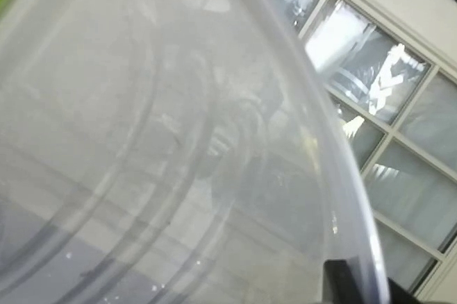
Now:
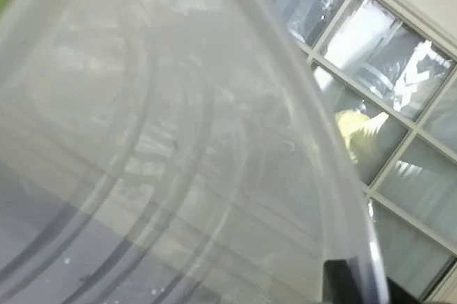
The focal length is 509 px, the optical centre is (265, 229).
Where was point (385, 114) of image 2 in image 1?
[361, 118]
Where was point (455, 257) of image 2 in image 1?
[434, 260]
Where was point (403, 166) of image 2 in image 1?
[380, 169]
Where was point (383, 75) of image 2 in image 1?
[357, 79]
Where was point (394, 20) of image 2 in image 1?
[367, 24]
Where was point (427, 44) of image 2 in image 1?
[400, 47]
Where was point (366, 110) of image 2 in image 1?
[342, 114]
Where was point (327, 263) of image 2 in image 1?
on the gripper
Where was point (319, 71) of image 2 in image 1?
hidden
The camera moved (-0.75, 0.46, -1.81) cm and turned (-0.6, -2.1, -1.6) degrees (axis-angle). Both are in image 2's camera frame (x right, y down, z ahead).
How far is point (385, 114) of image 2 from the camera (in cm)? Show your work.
Match in image 1: (361, 118)
Lens distortion: small
Without the rotation = (361, 118) rotated by (0.6, 2.1, 1.6) degrees = (384, 115)
Parallax in x = 384 − 385 = -1 px, too small to triangulate
Depth ≈ 123.4 cm
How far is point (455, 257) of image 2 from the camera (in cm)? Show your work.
Match in image 1: (434, 260)
Lens distortion: small
Without the rotation = (434, 260) rotated by (0.6, 2.1, 1.6) degrees = (454, 260)
Parallax in y = 260 − 257 = 3 px, too small to triangulate
Depth ≈ 133.7 cm
